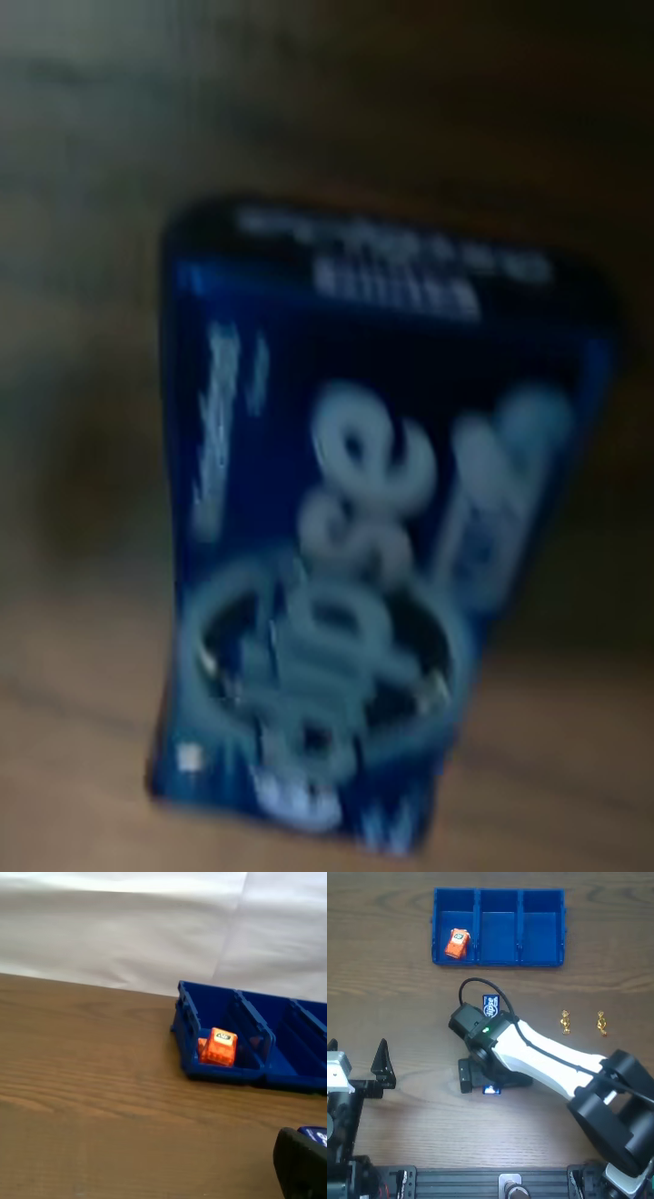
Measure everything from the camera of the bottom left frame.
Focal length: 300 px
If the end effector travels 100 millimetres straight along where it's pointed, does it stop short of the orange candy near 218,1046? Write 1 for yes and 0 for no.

1

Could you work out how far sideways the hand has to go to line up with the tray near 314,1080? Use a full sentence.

The arm's lateral step to align the jaws with the tray near 314,1080 is 233 millimetres right.

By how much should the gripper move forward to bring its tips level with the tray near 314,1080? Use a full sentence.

Along the gripper's pointing direction, the tray near 314,1080 lies ahead of the fingertips by 265 millimetres.

